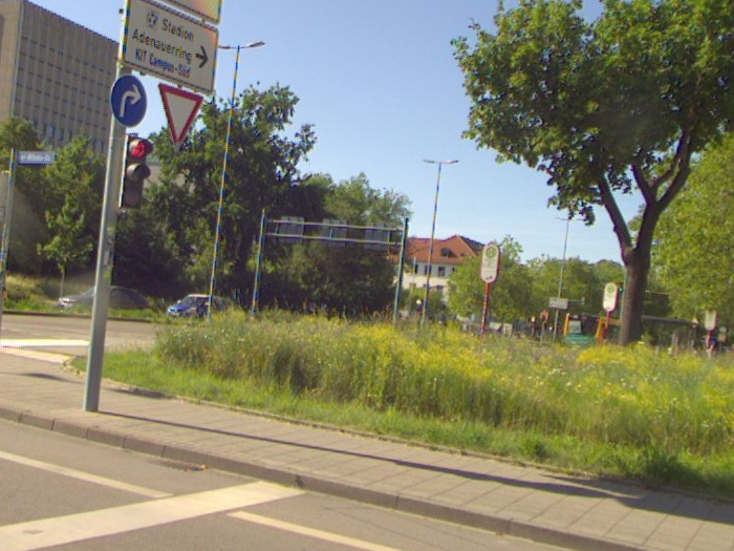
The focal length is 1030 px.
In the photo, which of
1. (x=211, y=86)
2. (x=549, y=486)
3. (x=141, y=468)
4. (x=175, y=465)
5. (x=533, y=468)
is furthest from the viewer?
(x=211, y=86)

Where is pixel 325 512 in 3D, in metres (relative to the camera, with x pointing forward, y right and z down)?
(8.61, -0.36, 1.91)

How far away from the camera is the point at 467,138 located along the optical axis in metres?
27.8

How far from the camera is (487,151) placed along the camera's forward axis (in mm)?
28338

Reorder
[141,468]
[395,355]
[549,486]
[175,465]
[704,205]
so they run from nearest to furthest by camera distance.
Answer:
[141,468] → [175,465] → [549,486] → [395,355] → [704,205]

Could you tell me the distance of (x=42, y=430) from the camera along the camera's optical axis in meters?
10.9

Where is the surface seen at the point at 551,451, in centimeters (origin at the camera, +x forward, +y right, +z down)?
(1222, 205, 194)

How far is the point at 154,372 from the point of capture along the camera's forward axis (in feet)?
49.4

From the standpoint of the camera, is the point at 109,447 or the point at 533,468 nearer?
the point at 109,447

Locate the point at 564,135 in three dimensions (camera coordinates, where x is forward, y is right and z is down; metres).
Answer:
(25.87, 4.58, -3.18)

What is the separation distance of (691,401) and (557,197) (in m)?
12.6

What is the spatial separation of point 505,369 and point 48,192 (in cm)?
6488

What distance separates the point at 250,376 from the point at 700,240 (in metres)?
43.5

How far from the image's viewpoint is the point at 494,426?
13635 millimetres

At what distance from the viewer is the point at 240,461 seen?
9962mm

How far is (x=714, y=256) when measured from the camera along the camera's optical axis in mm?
53920

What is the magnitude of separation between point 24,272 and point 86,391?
57.9 metres

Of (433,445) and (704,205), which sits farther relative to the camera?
(704,205)

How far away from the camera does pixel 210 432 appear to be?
446 inches

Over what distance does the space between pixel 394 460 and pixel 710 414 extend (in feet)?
13.8

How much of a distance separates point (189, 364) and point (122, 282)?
207 ft

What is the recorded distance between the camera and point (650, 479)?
1153 cm

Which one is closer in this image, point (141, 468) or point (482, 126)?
point (141, 468)
